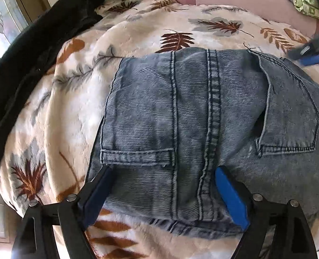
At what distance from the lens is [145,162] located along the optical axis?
112 millimetres

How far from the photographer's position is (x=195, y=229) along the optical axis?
0.10 meters

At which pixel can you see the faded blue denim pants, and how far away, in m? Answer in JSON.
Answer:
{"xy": [198, 120], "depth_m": 0.116}

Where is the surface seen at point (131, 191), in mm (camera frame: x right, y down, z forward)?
(-22, 49, 106)

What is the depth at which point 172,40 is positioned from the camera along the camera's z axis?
234 millimetres

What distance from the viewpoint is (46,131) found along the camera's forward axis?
15.8 cm

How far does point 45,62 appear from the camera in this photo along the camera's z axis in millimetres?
238

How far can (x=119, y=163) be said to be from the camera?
115 millimetres

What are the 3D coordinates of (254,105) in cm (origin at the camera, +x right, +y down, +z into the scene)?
(8.4, -2.1, 10.8)

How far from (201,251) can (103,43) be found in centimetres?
31.5

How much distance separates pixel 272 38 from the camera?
0.759 feet

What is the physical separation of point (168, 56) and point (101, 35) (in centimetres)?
24.8

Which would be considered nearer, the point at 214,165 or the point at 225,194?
the point at 225,194

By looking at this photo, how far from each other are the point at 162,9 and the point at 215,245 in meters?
0.51

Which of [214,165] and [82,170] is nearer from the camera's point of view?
[214,165]

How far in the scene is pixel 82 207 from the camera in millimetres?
61

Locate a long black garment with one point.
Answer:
[26, 60]

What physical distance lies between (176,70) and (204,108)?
0.05m

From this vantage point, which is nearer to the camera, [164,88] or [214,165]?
[214,165]
